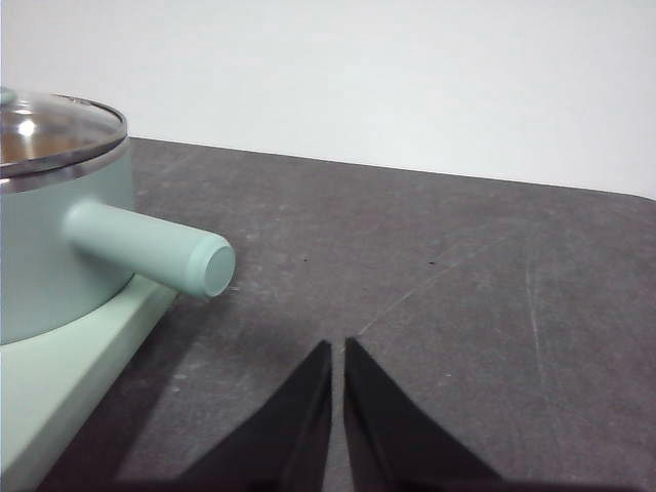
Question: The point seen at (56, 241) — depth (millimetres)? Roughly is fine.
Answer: ~230 millimetres

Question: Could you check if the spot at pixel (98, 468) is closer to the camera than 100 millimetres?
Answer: no

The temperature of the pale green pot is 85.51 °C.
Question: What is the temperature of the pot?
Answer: The pot's temperature is 85.51 °C.

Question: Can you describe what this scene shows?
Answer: A pale green pot with a glass lid and a thick round handle sits on a pale green base at the left. The rest of the dark, mottled surface is mostly bare, with a plain white background behind it. Two dark, pointed gripper fingers reach in from the bottom of the view.

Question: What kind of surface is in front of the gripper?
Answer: It is a dark, mottled greyish surface with a few light scratch lines on it.

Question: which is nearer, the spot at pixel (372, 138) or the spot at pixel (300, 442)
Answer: the spot at pixel (300, 442)

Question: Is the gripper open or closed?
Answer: Closed, or very nearly so

